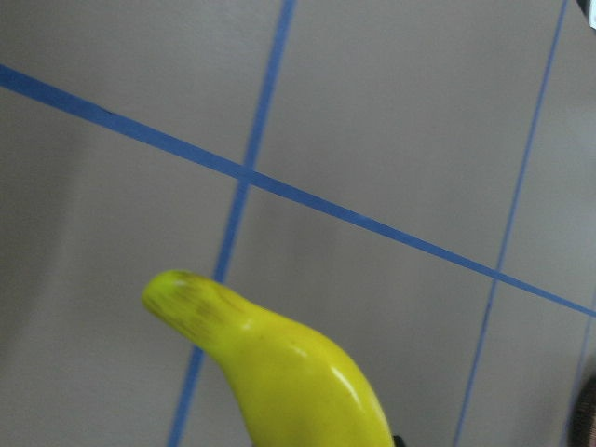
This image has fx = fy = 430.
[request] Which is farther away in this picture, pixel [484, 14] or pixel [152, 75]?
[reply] pixel [484, 14]
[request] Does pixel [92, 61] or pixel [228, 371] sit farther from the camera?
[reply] pixel [92, 61]
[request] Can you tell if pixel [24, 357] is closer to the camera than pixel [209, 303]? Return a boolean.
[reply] False
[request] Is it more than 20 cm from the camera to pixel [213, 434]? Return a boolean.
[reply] True
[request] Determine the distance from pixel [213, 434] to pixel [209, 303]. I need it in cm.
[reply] 22.1
